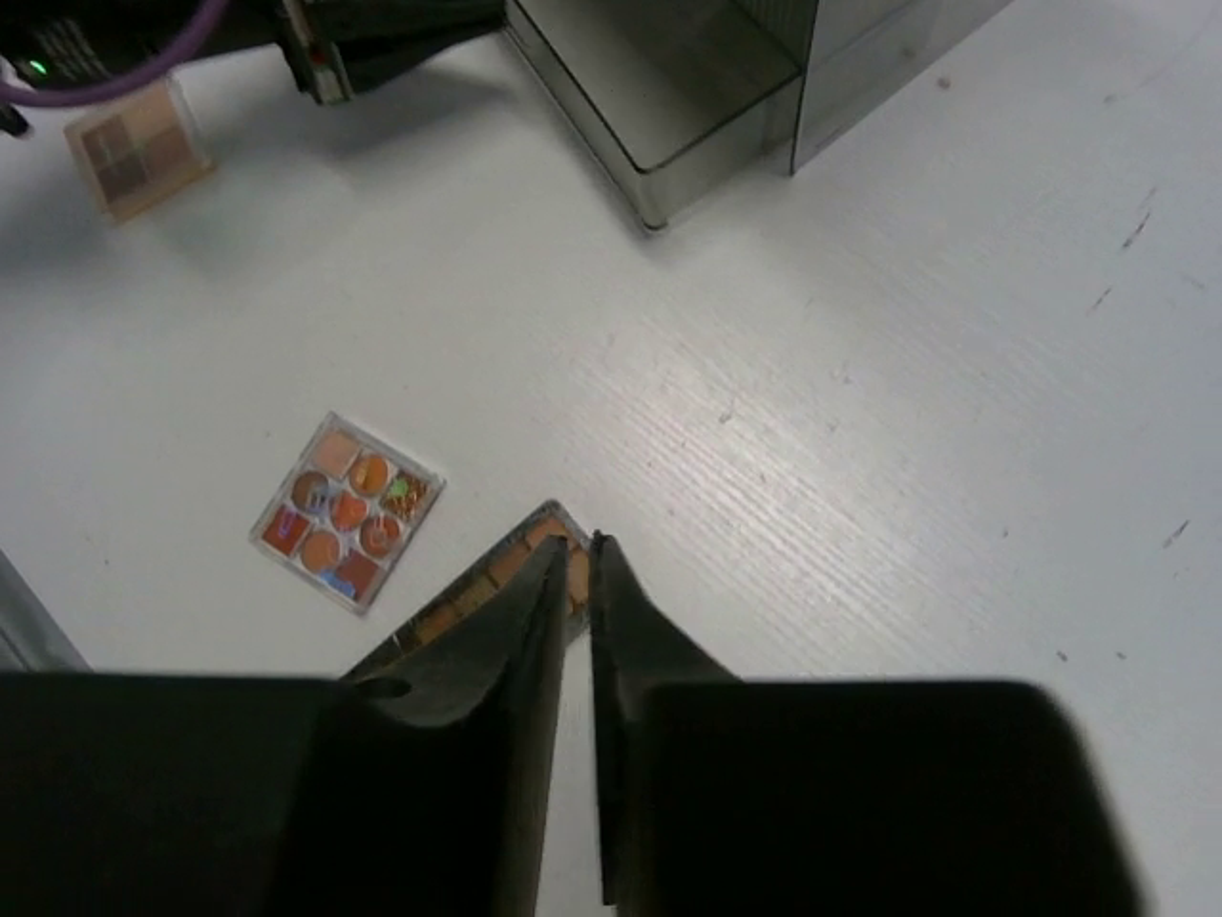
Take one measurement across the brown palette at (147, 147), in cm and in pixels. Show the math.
Physical span ≈ 6.8 cm
Opposite edges: (85, 178), (193, 126)
Span in the image = √((193 - 85)² + (178 - 126)²) = 120 px
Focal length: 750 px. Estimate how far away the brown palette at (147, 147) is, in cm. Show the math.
Distance from the camera = focal length · physical span / span in the image = 750 · 6.8 / 120 = 42.5 cm
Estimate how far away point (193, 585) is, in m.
0.349
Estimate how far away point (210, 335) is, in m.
0.379
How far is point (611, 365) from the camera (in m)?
0.347
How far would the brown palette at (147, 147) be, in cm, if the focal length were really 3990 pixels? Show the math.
Distance from the camera = focal length · physical span / span in the image = 3990 · 6.8 / 120 = 226.1 cm
